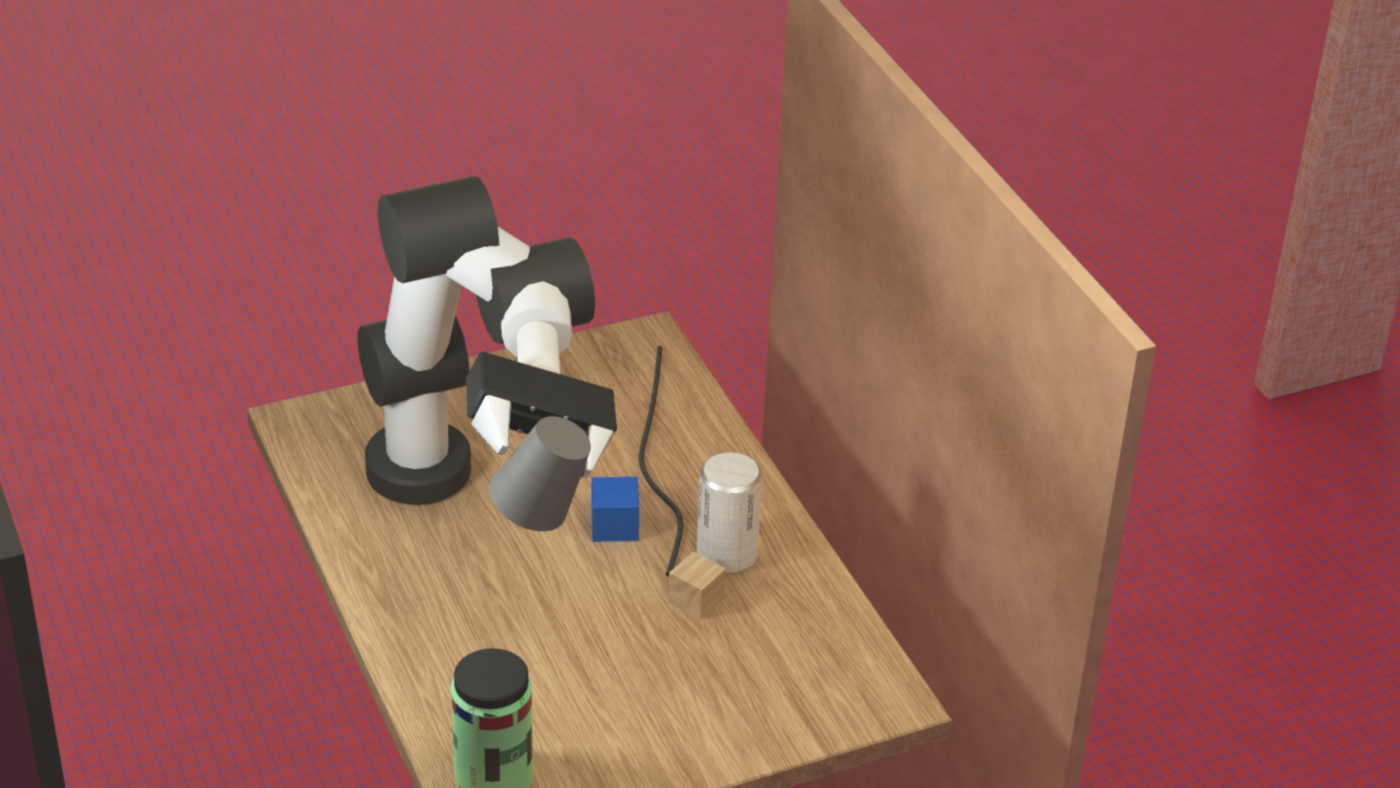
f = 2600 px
From the viewpoint of this photo, pixel (385, 781) is 11.6 feet away.
Of the cup @ (542, 475) and pixel (447, 482), the one farther from the camera is pixel (447, 482).
Pixel (1049, 445) sits 8.6 feet from the camera.
The camera's distance to pixel (1057, 33) is greater than its distance to the can @ (729, 511) by 8.0 feet.
Taking depth into account, the can @ (729, 511) and the jar @ (492, 721) are 1.3 feet apart.
The range offset of pixel (1001, 93) beyond pixel (398, 775) is 4.7 feet.
